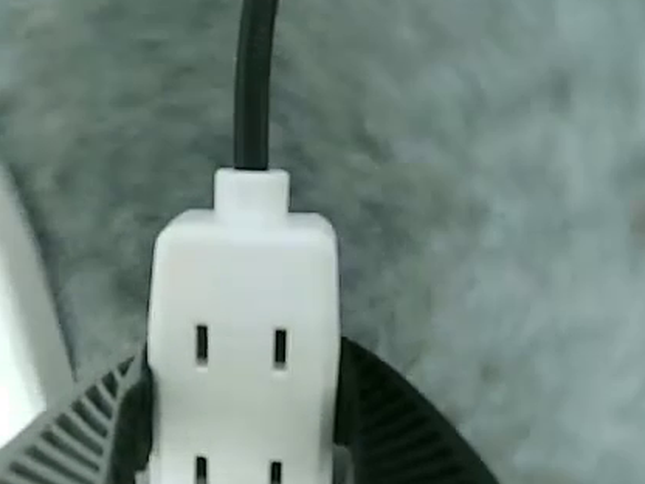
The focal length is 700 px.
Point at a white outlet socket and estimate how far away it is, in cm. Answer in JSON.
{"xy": [242, 280], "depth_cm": 10.9}
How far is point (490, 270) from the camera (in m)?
0.131
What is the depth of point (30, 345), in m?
0.119
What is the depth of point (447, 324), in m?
0.133
